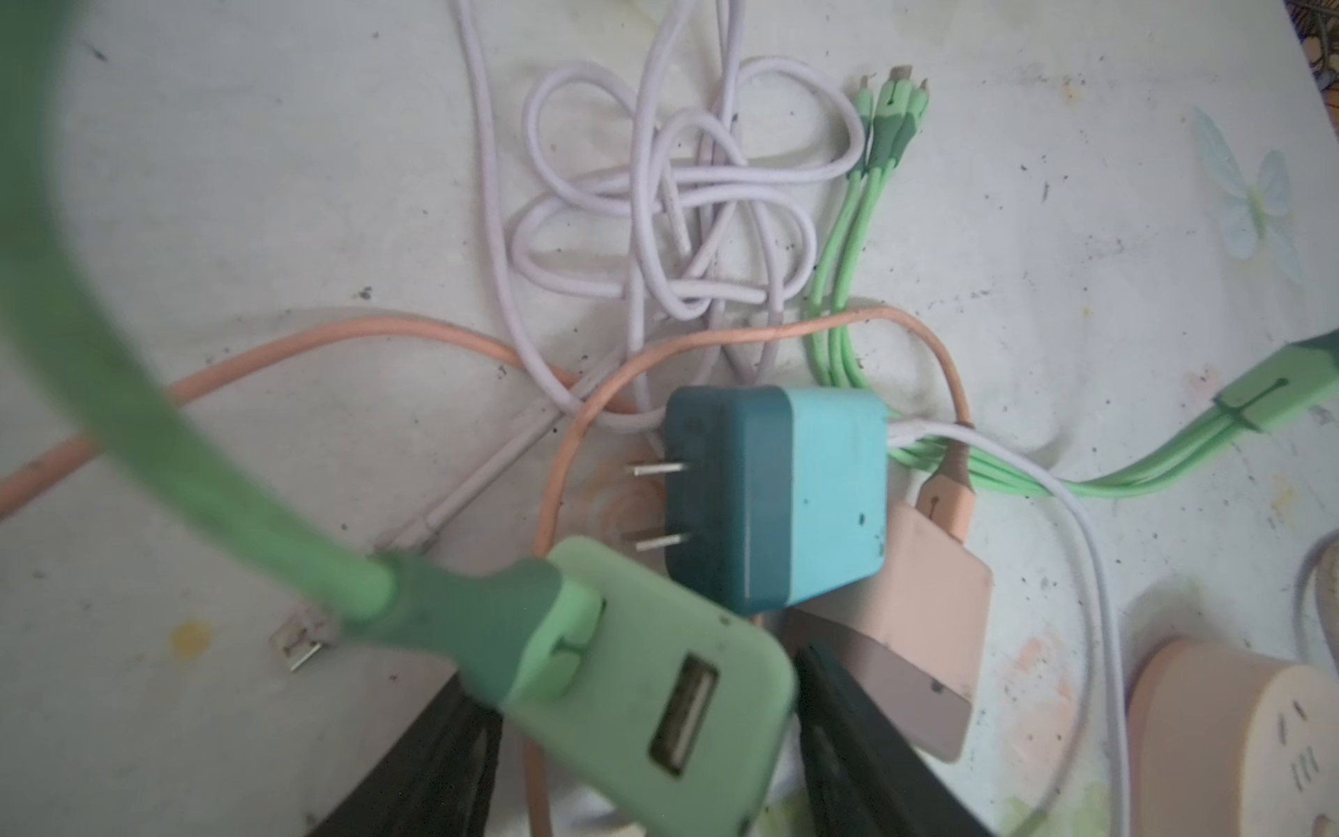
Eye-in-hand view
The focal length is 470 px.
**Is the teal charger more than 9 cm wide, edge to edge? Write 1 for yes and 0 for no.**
0

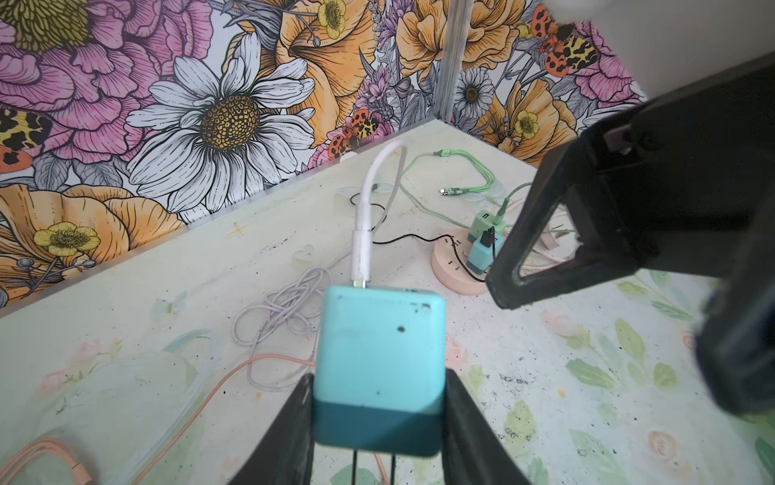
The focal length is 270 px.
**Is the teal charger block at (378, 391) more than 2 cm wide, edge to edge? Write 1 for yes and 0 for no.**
1

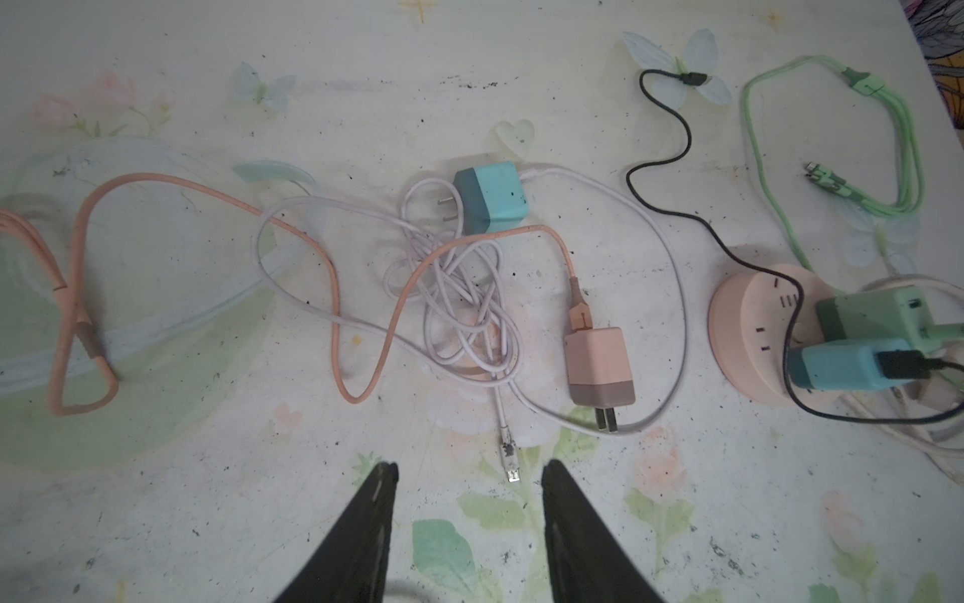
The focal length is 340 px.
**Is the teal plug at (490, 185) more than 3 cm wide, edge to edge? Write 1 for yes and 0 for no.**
1

